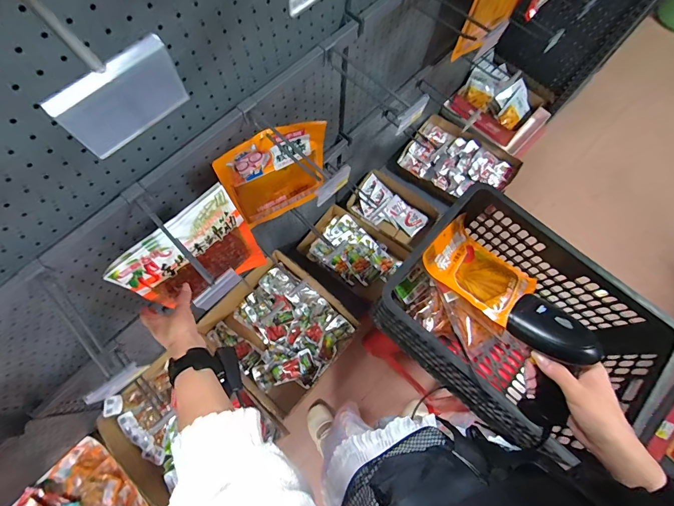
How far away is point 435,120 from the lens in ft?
4.760

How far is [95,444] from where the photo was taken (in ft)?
3.368

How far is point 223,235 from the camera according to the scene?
0.579m

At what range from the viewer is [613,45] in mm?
1211

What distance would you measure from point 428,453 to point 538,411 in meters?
0.141

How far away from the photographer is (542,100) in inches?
55.71

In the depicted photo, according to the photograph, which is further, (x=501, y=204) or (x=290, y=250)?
(x=290, y=250)

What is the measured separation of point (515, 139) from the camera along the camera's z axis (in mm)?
1481

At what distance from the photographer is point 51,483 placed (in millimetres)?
976

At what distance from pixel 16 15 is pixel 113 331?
59.3 centimetres

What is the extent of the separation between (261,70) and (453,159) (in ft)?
3.251

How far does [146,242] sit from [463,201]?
0.600m

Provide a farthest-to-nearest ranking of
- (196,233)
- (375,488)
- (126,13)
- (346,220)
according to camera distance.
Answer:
(346,220)
(196,233)
(375,488)
(126,13)

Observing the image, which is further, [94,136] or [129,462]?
[129,462]

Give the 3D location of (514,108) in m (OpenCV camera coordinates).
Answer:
(0.687, -0.557, 1.407)

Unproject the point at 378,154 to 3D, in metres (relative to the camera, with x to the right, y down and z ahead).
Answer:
(0.150, -0.357, 1.319)

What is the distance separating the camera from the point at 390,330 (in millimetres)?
872

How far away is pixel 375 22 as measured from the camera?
2.238ft

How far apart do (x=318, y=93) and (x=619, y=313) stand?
758 mm

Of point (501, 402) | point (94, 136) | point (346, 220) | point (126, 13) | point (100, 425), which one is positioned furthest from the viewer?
point (346, 220)

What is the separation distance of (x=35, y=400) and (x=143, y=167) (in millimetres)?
541

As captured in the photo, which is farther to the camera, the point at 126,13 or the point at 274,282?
the point at 274,282

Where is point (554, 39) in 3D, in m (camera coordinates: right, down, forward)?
(0.632, -0.620, 1.055)
